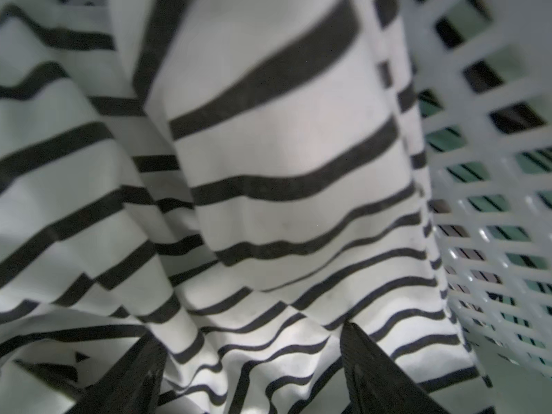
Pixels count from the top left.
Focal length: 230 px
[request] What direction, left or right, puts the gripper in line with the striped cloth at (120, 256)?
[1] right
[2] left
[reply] 2
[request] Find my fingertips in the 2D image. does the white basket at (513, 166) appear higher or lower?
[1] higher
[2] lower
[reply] 1
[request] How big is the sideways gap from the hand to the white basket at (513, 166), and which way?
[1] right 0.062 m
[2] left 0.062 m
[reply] 1
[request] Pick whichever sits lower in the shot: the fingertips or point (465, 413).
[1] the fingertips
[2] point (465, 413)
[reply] 2
